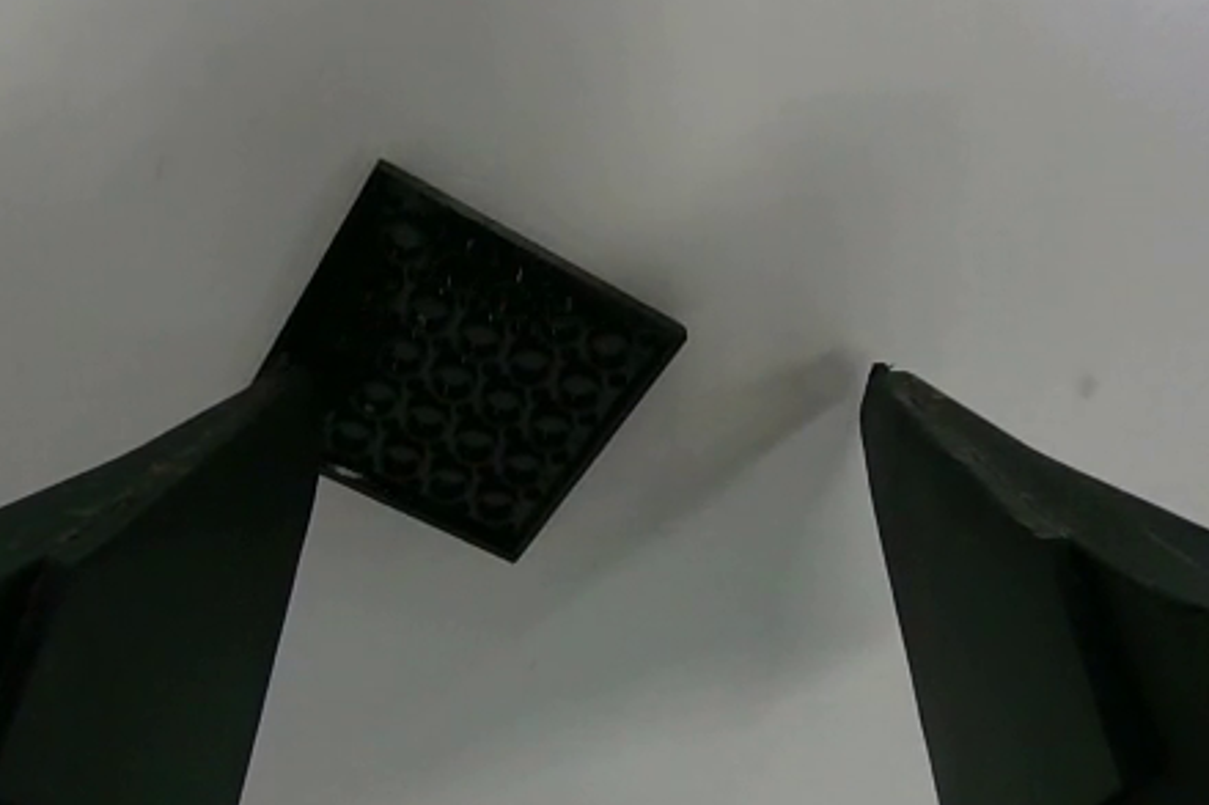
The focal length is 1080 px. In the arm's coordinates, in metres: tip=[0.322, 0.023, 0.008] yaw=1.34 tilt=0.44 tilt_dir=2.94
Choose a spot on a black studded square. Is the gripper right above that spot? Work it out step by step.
Black studded square: pixel (476, 361)
Going straight down, the gripper lands at: (589, 384)
Error right in the picture ≈ -0.015 m
Error up in the picture ≈ 0.004 m
Picture right, in the arm's axes = (cos(yaw), sin(yaw)) = (cos(1.34), sin(1.34)) = (0.229, 0.973)
Picture up, in the arm's axes = (-sin(yaw), cos(yaw)) = (-0.973, 0.229)
Move = error right * picture right + error up * picture up = -0.015 * (0.229, 0.973) + 0.004 * (-0.973, 0.229) = (-0.007, -0.014) m
Target = tip + move = (0.322, 0.023) + (-0.007, -0.014) = (0.315, 0.009) m
Distance to move = sqrt((-0.007)^2 + (-0.014)^2) = 0.016 m
Lined up (within 0.02 m)? 0.016 < 0.02, so yes
